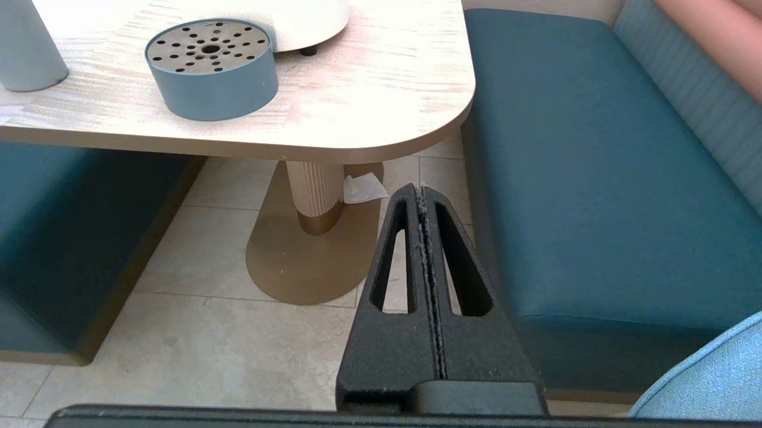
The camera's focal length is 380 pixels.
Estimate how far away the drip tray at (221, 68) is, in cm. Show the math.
True size ≈ 11.1 cm
Endpoints: (154, 77), (274, 62)
Apparent size = √((274 − 154)² + (77 − 62)²) = 121 px
Distance from the camera = focal length × true size ÷ apparent size = 380 × 11.1 ÷ 121 = 34.9 cm
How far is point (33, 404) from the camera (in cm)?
86.6
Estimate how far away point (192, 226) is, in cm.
120.5
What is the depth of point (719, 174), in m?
0.79
